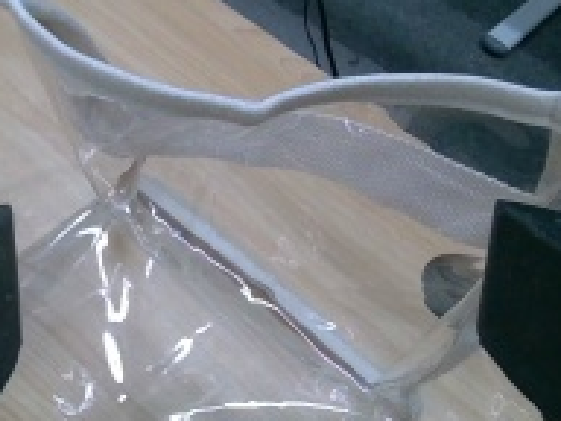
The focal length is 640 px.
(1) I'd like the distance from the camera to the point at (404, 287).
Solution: 37.4 centimetres or so.
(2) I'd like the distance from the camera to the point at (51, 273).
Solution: Roughly 31.9 centimetres from the viewpoint.
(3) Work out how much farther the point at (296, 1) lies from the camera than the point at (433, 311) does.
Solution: 116.9 centimetres behind.
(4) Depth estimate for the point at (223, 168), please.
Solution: I'd estimate 38.6 centimetres.
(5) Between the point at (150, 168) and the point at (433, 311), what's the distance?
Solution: approx 18.1 centimetres
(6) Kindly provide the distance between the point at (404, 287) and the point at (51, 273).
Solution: They're about 19.6 centimetres apart.
